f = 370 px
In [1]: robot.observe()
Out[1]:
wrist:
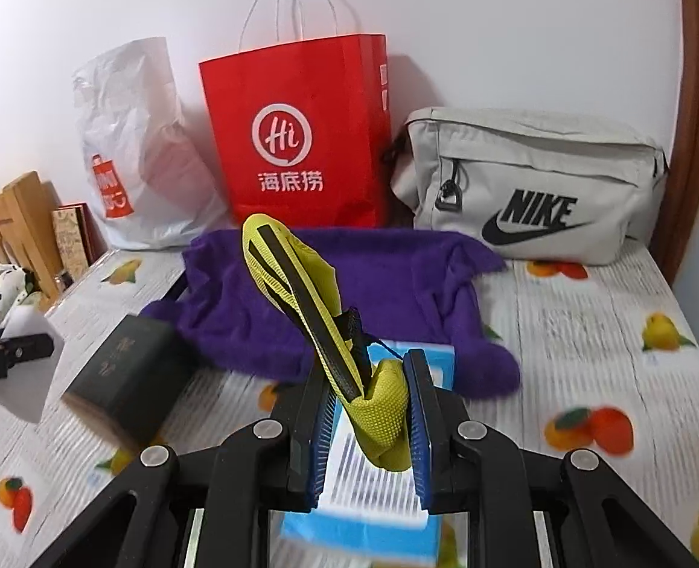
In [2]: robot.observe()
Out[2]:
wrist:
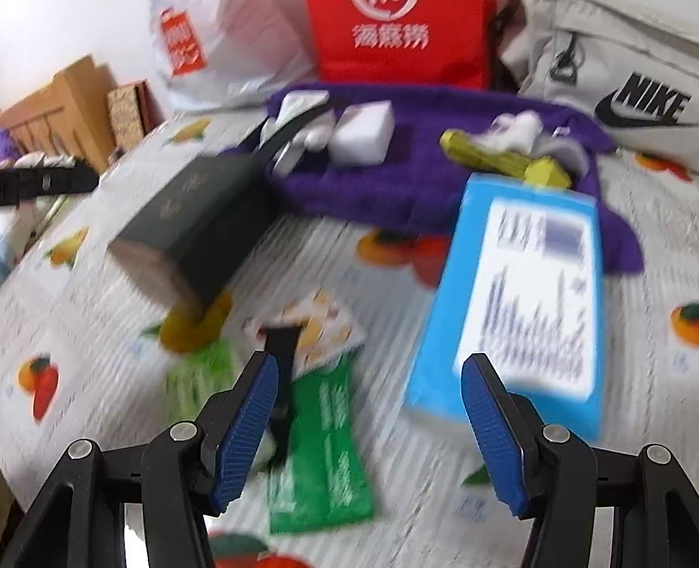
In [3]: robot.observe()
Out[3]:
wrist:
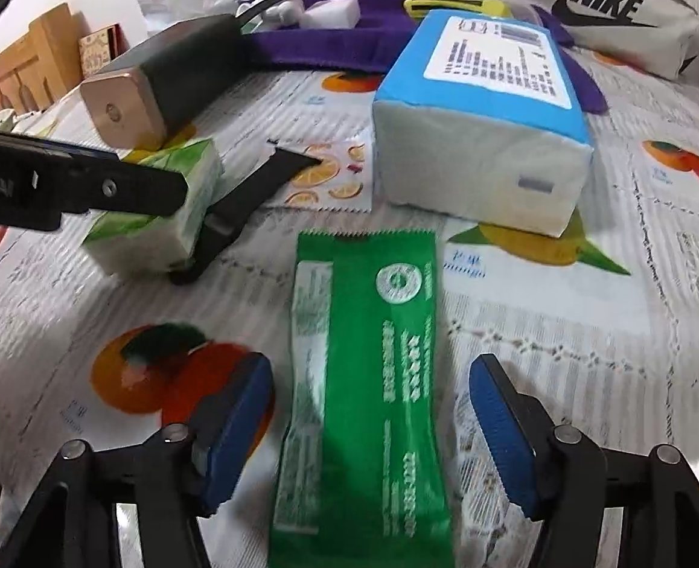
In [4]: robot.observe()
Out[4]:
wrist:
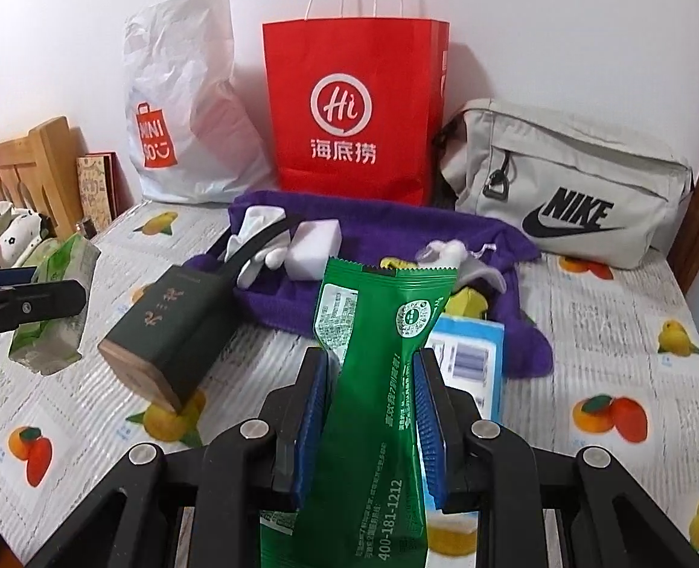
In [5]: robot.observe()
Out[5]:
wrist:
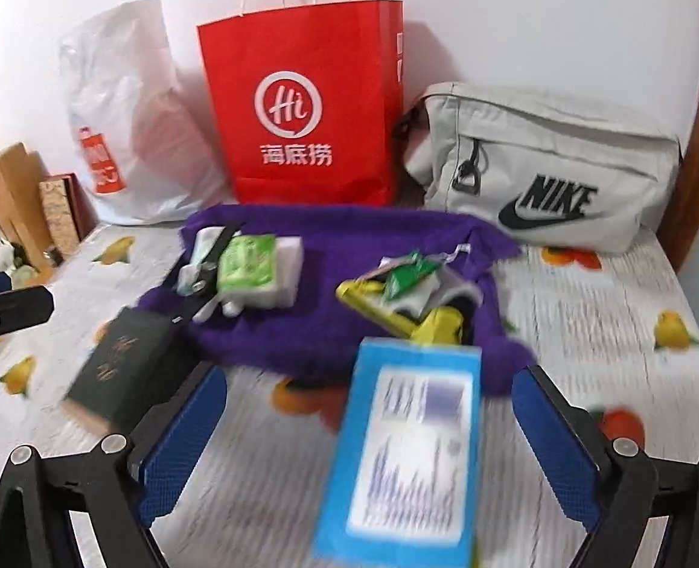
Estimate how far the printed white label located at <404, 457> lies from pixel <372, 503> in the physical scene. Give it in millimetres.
~35 mm

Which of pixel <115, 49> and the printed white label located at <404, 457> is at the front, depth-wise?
the printed white label located at <404, 457>

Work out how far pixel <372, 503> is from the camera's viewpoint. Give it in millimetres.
~186 mm

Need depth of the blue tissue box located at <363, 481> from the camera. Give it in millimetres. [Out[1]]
~196 mm

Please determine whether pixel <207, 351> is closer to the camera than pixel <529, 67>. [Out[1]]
yes

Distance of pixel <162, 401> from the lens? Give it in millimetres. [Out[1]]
~299 mm

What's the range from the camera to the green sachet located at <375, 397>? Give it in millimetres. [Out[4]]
~109 mm

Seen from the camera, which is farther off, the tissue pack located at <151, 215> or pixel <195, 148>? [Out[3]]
pixel <195, 148>

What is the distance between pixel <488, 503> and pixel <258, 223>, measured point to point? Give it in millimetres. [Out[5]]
~399 mm

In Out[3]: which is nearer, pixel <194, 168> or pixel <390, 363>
pixel <390, 363>

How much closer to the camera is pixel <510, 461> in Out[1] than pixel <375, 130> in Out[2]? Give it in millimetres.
254 mm

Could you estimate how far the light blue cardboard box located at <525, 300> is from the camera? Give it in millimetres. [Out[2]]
~163 mm

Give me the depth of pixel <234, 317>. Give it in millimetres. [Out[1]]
~401 mm

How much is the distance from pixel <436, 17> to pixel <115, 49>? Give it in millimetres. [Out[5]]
~413 mm

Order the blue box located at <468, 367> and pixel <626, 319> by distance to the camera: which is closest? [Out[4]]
the blue box located at <468, 367>

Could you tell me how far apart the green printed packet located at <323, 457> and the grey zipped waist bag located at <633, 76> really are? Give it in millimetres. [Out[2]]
~447 mm

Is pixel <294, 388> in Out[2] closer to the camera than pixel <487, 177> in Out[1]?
yes

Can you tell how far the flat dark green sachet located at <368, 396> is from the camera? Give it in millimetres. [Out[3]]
~118 mm

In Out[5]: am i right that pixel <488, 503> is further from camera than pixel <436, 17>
no

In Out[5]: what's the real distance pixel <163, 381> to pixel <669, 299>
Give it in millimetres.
~554 mm

